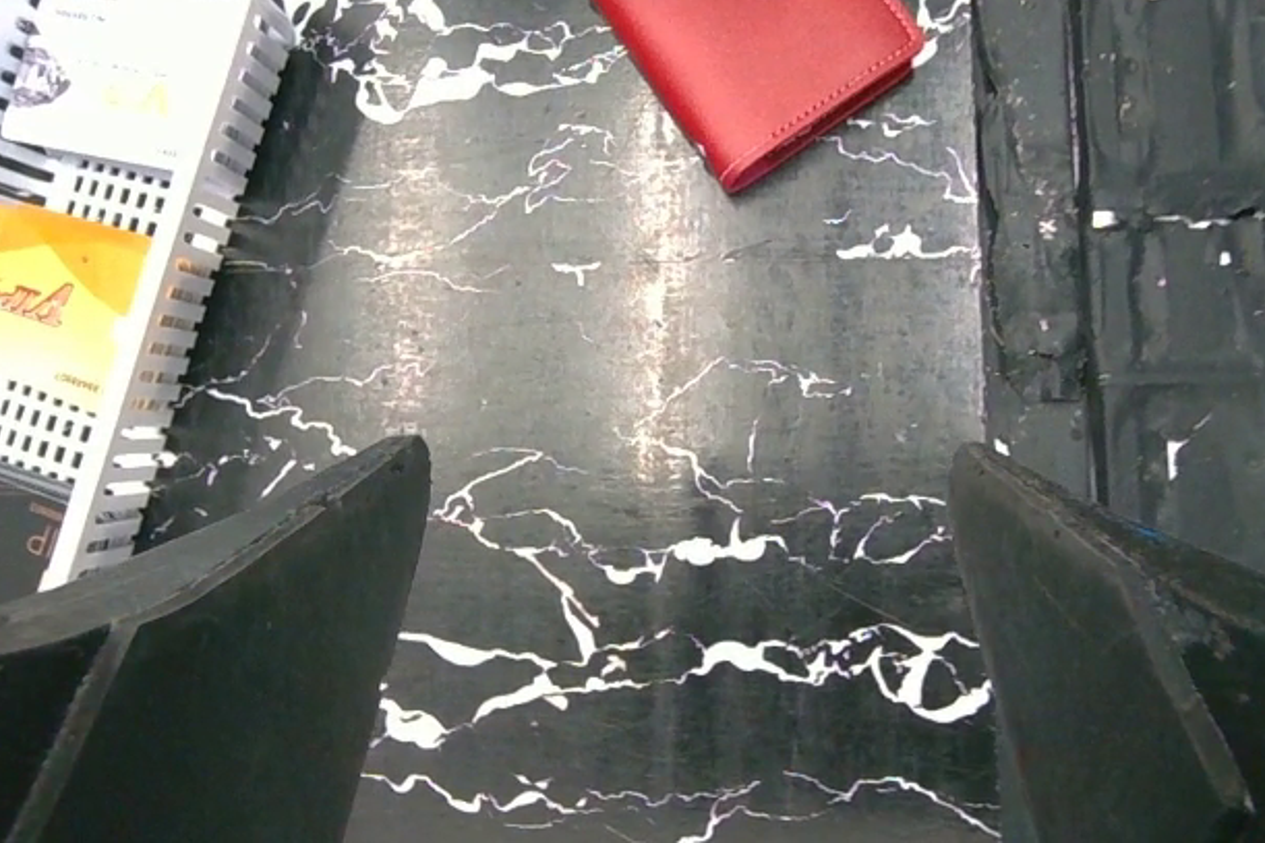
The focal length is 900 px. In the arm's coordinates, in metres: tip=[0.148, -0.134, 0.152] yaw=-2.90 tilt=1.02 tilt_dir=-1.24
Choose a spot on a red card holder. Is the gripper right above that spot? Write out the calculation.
Red card holder: at (754, 13)
Going straight down, the gripper lands at: (752, 468)
Offset right in the picture ≈ 0.004 m
Offset up in the picture ≈ 0.144 m
Picture right, in the arm's axes = (cos(yaw), sin(yaw)) = (cos(-2.90), sin(-2.90)) = (-0.971, -0.239)
Picture up, in the arm's axes = (-sin(yaw), cos(yaw)) = (0.239, -0.971)
Move = offset right * picture right + offset up * picture up = 0.004 * (-0.971, -0.239) + 0.144 * (0.239, -0.971) = (0.031, -0.141) m
Goal = tip + move = (0.148, -0.134) + (0.031, -0.141) = (0.179, -0.275) m
Distance to move = sqrt(0.031^2 + (-0.141)^2) = 0.144 m
Lined up (within 0.02 m)? 0.144 >= 0.02, so no
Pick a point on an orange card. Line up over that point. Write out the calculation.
Orange card: at (46, 268)
Going straight down, the gripper lands at: (752, 468)
Offset right in the picture ≈ -0.242 m
Offset up in the picture ≈ 0.067 m
Picture right, in the arm's axes = (cos(yaw), sin(yaw)) = (cos(-2.90), sin(-2.90)) = (-0.971, -0.239)
Picture up, in the arm's axes = (-sin(yaw), cos(yaw)) = (0.239, -0.971)
Move = offset right * picture right + offset up * picture up = -0.242 * (-0.971, -0.239) + 0.067 * (0.239, -0.971) = (0.251, -0.007) m
Goal = tip + move = (0.148, -0.134) + (0.251, -0.007) = (0.399, -0.141) m
Distance to move = sqrt(0.251^2 + (-0.007)^2) = 0.251 m
Lined up already (within 0.02 m)? 0.251 >= 0.02, so no
